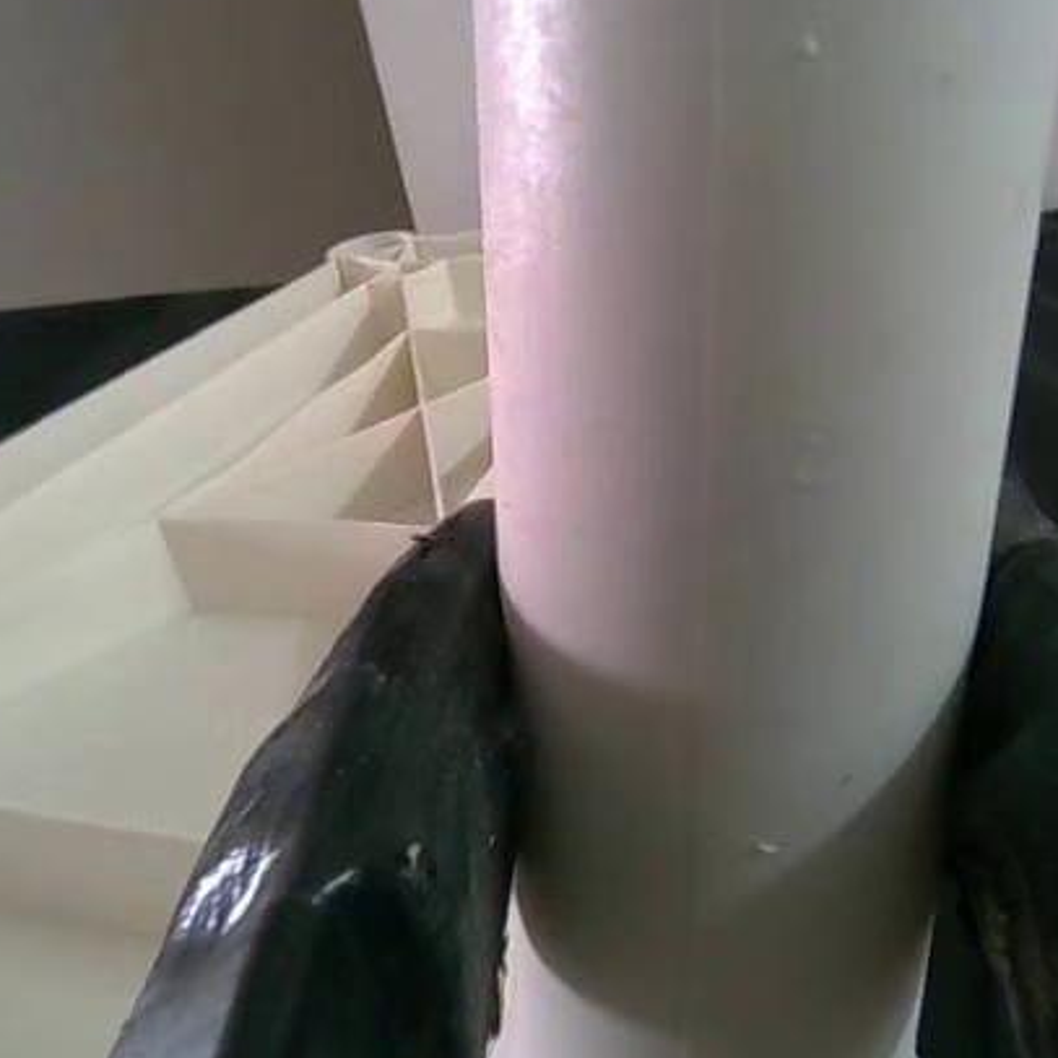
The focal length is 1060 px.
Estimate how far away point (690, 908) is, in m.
0.072
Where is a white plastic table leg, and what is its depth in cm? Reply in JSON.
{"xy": [770, 53], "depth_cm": 5.6}
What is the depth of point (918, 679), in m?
0.068
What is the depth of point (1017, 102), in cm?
6.1
